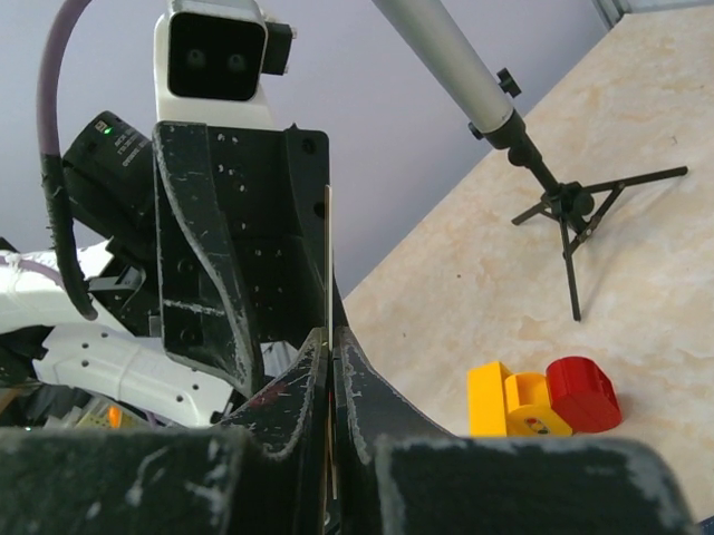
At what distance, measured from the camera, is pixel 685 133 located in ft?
1.701

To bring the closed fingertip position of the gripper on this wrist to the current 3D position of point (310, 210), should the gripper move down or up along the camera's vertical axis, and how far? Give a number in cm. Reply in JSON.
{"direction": "up", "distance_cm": 4.6}

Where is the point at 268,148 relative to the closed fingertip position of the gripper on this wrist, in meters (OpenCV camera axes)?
(-0.033, -0.075, 0.069)

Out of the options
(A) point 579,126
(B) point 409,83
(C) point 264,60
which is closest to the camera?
(C) point 264,60

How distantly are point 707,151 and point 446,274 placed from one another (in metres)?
0.310

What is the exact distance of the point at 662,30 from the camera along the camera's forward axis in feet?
2.166

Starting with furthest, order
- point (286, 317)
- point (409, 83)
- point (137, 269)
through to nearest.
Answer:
point (409, 83) → point (137, 269) → point (286, 317)

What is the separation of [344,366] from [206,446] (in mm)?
77

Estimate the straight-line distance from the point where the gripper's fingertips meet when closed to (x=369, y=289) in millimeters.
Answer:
618

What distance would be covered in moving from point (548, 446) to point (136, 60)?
2.413 ft

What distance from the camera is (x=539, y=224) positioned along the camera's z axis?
58.6cm

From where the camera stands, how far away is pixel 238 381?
0.164 metres

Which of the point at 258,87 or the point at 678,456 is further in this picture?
the point at 678,456

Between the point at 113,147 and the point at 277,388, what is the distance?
0.227 m

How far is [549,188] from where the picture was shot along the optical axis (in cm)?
49.5

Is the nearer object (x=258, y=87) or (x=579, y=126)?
(x=258, y=87)

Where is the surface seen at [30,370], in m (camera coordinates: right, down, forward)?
(-0.323, 0.102, 0.464)

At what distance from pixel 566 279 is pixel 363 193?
384mm

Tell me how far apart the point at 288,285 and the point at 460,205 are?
22.45 inches

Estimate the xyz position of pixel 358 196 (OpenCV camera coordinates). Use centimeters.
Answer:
(0.2, -11.7, 79.8)

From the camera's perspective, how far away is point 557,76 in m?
0.814

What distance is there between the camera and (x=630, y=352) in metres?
0.407

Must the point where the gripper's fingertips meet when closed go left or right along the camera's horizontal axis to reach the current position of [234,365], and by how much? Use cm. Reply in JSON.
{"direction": "left", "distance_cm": 3.5}

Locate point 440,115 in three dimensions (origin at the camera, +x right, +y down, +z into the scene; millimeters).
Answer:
(134, -245, 781)

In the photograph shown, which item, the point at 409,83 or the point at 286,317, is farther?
the point at 409,83

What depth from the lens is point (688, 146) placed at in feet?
1.653

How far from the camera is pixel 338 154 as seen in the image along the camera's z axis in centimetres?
76.1
